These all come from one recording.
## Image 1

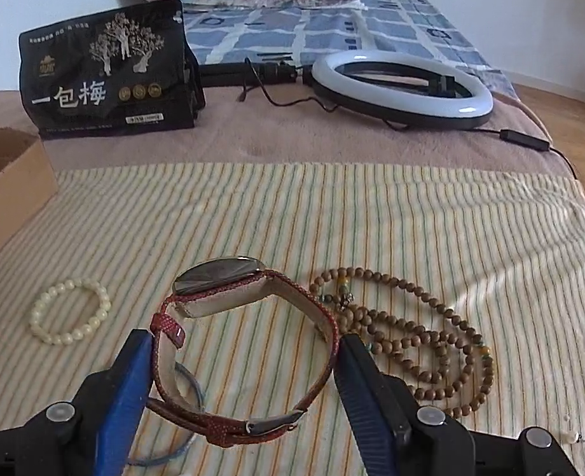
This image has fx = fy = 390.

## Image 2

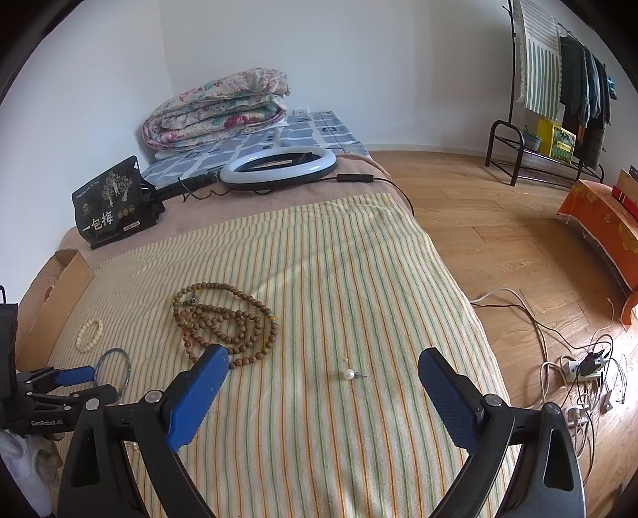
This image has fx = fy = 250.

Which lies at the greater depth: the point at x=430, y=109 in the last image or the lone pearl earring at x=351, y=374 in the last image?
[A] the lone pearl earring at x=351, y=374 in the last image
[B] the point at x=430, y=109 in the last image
B
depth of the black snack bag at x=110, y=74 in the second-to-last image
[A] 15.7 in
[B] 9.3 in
A
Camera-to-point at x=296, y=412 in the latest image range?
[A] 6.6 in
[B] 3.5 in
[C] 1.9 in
A
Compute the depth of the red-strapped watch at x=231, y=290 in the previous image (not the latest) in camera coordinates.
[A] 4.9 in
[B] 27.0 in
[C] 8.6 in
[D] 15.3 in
A
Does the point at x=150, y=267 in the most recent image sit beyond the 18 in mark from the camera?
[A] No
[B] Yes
A
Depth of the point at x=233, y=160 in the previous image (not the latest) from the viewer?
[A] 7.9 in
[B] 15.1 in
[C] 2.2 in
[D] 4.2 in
B
